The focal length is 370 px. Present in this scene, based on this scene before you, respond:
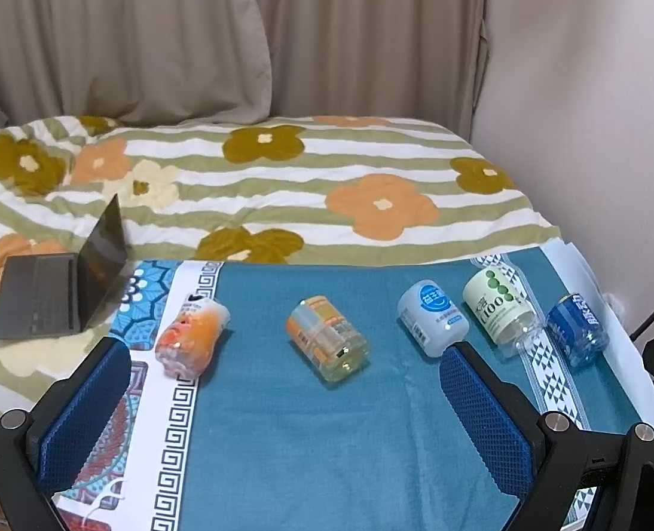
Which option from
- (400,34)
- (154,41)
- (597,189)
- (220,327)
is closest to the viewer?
(220,327)

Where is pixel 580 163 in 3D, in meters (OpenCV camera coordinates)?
(0.813, -0.298, 0.933)

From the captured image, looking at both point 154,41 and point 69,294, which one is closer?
point 69,294

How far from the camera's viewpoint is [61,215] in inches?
33.77

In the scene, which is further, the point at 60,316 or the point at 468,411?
the point at 60,316

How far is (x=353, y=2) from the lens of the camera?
3.817 ft

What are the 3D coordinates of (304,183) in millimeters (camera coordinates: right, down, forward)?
(-60, -227, 999)

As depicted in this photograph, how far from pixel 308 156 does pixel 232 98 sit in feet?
1.435

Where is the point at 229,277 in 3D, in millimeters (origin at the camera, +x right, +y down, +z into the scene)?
(-137, 18, 509)

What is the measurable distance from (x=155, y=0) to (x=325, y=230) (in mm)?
1054

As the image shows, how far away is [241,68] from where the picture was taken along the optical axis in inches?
45.40

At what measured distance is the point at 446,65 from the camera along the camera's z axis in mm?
1447

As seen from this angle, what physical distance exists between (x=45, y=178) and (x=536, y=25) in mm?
1830

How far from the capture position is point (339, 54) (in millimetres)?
1321

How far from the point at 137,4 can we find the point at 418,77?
1.219m

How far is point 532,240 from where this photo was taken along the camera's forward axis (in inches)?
32.44

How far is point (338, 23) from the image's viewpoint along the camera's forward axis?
1.224 metres

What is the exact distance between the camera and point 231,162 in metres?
1.065

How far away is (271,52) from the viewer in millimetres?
1257

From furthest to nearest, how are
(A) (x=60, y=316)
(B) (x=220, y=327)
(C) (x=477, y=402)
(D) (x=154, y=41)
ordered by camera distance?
(D) (x=154, y=41)
(A) (x=60, y=316)
(B) (x=220, y=327)
(C) (x=477, y=402)

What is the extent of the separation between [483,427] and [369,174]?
3.313 ft

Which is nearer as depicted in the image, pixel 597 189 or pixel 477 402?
pixel 477 402

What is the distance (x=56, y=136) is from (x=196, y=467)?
1.367 metres
